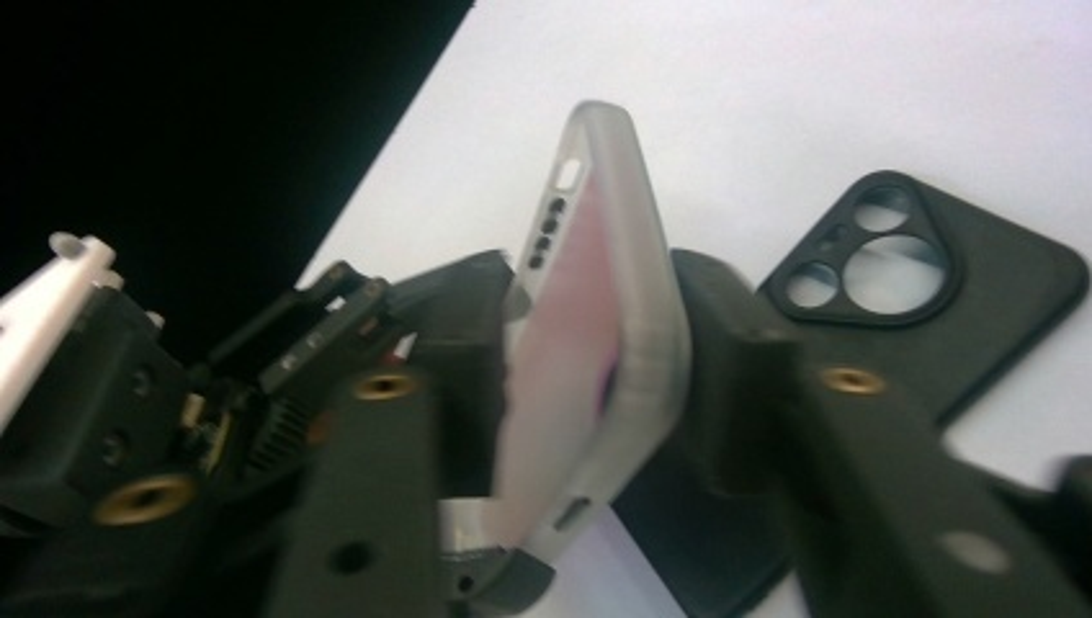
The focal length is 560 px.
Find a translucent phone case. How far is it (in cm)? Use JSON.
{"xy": [596, 346], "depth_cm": 9.7}
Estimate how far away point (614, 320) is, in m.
0.088
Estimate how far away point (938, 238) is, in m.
0.181
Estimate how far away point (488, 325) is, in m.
0.085
